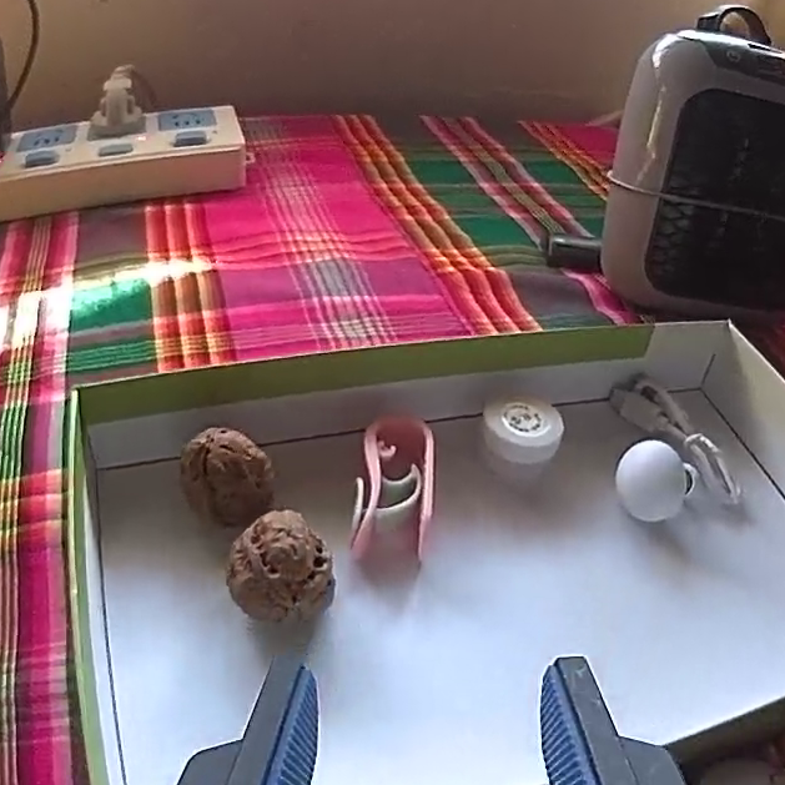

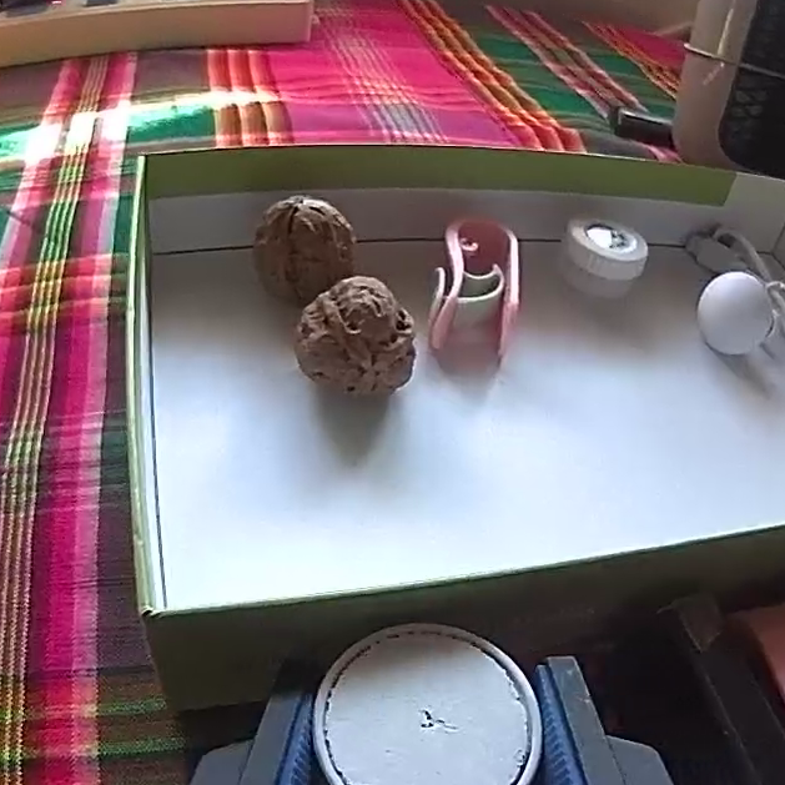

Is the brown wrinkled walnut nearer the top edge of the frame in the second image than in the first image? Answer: Yes.
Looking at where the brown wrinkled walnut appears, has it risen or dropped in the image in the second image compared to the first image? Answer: Risen.
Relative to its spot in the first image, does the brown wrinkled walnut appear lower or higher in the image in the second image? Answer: Higher.
